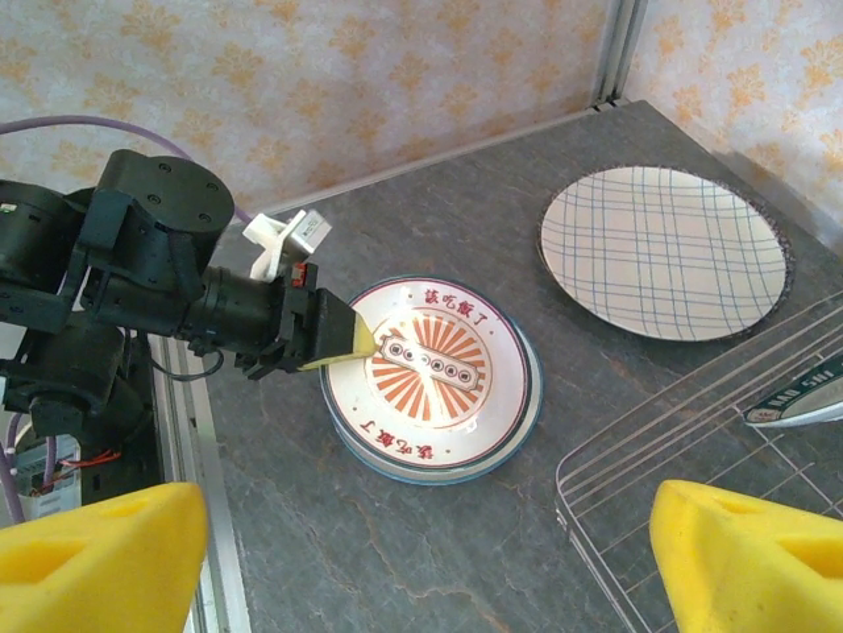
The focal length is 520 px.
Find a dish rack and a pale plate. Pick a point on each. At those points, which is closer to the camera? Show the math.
Dish rack: pixel (689, 434), depth ≈ 46.8 cm
Pale plate: pixel (656, 249), depth ≈ 56.9 cm
Comparison: 46.8 < 56.9
Closer to the camera: dish rack
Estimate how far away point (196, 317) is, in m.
0.343
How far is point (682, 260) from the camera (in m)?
0.557
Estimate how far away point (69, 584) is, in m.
0.060
